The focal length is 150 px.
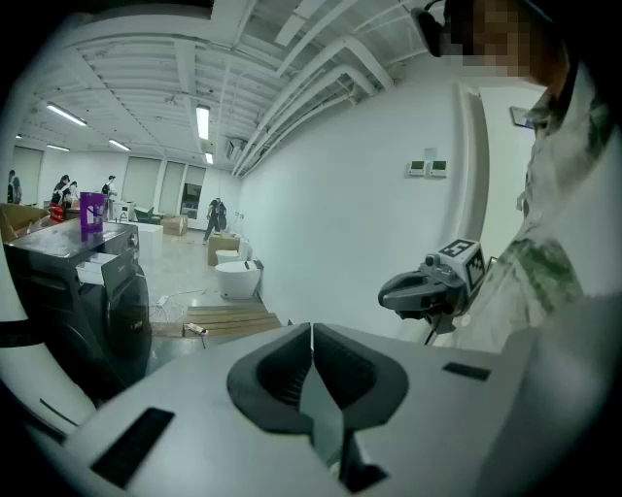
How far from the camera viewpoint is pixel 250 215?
135.26 inches

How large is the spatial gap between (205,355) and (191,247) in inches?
187.94

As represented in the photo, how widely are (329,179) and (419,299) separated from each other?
1309 mm

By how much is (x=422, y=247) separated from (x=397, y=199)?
12.53 inches

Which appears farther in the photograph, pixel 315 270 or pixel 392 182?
pixel 315 270

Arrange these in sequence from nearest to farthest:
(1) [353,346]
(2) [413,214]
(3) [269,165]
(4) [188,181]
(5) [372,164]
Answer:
(1) [353,346], (2) [413,214], (5) [372,164], (3) [269,165], (4) [188,181]

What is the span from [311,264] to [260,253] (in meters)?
1.455

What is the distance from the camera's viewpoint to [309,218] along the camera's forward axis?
1.460 m

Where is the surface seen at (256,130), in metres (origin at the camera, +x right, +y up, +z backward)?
(-0.845, 1.906, -1.847)

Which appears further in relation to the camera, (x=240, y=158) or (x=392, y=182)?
(x=240, y=158)

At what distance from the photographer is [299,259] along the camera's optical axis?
5.035ft

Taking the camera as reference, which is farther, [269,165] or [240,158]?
[240,158]

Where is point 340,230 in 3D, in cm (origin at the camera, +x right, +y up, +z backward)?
(24.1, 15.9, -111.8)

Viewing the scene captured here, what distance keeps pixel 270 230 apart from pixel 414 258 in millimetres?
2007

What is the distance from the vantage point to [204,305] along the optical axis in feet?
5.670

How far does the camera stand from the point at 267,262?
2242 mm

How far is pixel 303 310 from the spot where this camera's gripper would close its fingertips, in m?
1.401

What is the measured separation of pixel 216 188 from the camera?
14.906ft

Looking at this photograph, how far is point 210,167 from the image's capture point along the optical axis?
4345 mm

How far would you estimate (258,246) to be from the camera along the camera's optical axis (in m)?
2.691

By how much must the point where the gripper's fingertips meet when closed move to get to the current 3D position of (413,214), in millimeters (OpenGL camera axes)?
(559, 255, -579)

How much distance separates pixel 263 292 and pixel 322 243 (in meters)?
1.518

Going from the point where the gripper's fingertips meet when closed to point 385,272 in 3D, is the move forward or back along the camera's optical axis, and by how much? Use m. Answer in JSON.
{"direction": "forward", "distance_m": 0.693}

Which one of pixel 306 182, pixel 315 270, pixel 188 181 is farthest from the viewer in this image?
pixel 188 181

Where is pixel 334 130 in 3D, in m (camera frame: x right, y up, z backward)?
(0.256, 1.232, -1.234)

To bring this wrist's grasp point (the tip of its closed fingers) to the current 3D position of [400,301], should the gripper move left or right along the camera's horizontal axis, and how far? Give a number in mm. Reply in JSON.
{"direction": "right", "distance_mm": 122}

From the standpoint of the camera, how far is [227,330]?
139.6 centimetres
